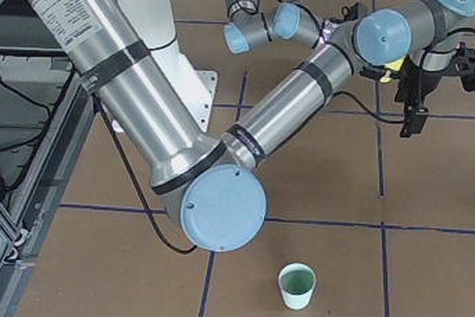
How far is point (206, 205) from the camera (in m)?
0.65
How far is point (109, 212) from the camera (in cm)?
126.1
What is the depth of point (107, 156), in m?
1.36
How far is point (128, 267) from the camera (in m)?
1.17
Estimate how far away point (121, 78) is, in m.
0.61
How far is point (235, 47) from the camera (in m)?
1.31
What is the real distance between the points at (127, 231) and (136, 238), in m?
0.03
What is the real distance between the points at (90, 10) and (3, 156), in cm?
206.3
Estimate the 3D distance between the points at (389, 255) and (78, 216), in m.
0.76
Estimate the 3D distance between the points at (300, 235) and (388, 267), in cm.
21.7
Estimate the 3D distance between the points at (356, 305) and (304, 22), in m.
0.66
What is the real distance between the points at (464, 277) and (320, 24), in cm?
67.4
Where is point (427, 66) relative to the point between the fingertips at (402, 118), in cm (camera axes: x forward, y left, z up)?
-18.1, -0.2, 5.0
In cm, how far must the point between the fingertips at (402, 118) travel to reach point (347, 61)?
24.2
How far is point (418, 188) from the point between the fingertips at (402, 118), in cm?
28.2
